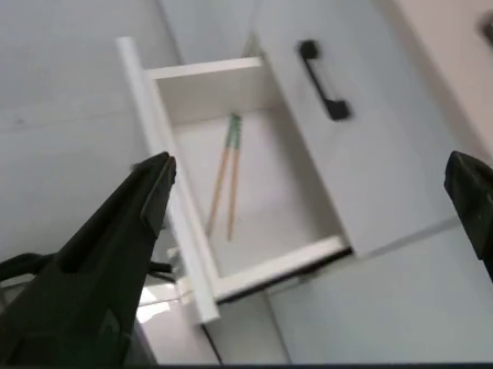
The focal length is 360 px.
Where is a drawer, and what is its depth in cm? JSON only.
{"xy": [286, 237], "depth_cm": 60.8}
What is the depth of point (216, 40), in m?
0.71
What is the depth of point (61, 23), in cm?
103.7
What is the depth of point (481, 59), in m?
0.27
